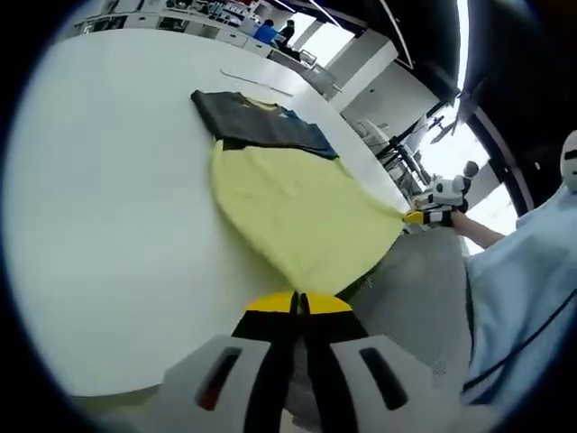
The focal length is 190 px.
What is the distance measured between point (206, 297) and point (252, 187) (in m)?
0.137

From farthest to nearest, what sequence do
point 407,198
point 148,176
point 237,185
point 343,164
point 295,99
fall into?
point 407,198, point 295,99, point 343,164, point 237,185, point 148,176

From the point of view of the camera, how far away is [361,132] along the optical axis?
2.953 metres

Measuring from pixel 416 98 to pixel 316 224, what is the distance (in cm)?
538.3

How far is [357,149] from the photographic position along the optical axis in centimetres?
71.7

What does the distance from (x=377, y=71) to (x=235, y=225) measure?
16.736 feet

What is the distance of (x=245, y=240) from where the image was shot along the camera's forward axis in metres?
0.192

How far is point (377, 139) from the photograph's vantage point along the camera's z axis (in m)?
2.145

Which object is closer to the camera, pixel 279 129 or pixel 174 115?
pixel 174 115

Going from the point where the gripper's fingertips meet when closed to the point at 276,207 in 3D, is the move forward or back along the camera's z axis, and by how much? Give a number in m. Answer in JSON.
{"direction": "forward", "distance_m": 0.101}

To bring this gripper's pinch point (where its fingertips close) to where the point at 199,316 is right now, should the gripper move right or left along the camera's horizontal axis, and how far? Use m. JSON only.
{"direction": "left", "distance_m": 0.078}

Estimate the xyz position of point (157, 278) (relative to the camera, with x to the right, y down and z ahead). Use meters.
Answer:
(-0.115, 0.054, 0.118)

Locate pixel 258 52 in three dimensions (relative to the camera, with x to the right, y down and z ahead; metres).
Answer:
(-0.498, -2.040, 1.760)

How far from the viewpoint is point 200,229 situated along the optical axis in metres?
0.168

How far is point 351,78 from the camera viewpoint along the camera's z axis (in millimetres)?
3409

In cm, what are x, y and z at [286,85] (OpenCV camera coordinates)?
(-4.6, -53.6, 67.4)

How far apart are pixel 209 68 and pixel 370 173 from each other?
2.051 feet

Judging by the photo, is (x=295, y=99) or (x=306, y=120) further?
(x=295, y=99)

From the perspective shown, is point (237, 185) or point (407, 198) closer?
point (237, 185)

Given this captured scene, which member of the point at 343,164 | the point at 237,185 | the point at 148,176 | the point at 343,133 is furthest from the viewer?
the point at 343,133

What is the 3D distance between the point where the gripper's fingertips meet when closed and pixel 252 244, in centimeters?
7.9

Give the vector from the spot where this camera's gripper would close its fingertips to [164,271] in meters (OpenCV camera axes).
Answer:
(-0.108, -0.001, 0.001)

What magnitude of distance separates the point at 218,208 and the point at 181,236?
55 millimetres

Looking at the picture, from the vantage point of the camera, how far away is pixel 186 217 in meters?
0.164

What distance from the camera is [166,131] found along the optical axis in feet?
0.642

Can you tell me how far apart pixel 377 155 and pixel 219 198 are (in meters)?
1.191

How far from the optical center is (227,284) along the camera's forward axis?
0.157 metres
